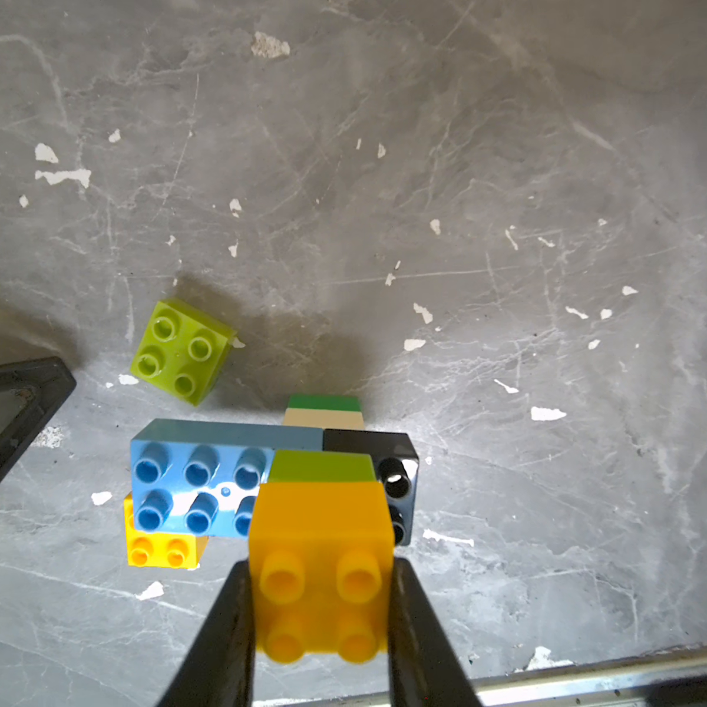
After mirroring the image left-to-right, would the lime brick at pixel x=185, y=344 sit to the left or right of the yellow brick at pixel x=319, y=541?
right
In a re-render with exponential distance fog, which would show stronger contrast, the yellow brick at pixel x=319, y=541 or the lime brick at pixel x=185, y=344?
the yellow brick
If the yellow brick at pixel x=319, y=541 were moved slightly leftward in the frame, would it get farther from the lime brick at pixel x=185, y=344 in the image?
no
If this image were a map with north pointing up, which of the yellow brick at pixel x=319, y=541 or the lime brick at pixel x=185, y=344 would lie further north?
the lime brick
